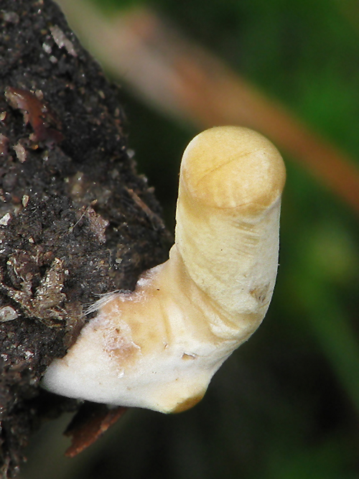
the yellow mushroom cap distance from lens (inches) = 3.8
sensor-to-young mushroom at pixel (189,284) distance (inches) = 4.3
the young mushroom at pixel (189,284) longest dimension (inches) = 1.7
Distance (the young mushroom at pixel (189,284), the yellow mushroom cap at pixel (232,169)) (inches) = 0.8
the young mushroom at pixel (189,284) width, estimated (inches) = 0.6
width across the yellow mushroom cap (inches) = 0.5
